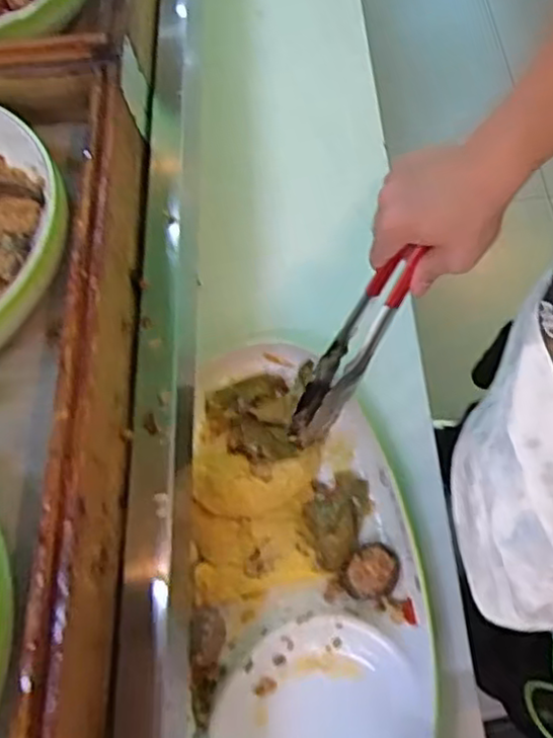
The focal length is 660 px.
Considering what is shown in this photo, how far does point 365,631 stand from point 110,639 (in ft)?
0.604

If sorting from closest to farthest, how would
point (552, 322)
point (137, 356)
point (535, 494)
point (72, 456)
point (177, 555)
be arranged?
point (552, 322) < point (535, 494) < point (72, 456) < point (137, 356) < point (177, 555)

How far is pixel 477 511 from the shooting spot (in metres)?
0.463

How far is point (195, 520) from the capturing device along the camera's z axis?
1.944 feet

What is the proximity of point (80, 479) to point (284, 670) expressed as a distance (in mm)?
228

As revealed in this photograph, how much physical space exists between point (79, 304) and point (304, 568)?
0.878 ft

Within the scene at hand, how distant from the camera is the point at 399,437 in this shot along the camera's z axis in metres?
0.605

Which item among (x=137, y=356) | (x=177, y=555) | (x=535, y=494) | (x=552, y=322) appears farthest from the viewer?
(x=177, y=555)

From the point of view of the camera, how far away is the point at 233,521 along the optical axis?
1.903 feet

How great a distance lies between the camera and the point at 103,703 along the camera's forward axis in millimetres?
454

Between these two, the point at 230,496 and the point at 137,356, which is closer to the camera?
the point at 137,356

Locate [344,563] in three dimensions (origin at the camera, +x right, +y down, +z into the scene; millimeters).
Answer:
(58, 142, 565)

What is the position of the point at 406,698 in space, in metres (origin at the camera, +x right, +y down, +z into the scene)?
(0.102, 0.232, 0.553)

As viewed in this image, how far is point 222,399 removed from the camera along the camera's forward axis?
0.630 m

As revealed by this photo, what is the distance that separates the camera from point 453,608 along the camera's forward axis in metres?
0.566

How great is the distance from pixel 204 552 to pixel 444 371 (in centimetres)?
71.6

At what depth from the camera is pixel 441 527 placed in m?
0.592

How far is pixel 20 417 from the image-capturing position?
0.519 meters

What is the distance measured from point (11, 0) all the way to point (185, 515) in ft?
1.593

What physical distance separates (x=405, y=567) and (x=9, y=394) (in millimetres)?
318

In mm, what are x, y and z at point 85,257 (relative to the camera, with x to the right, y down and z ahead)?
(-124, -78, 469)

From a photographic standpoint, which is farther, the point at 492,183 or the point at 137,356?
the point at 137,356

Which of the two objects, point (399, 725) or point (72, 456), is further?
point (399, 725)
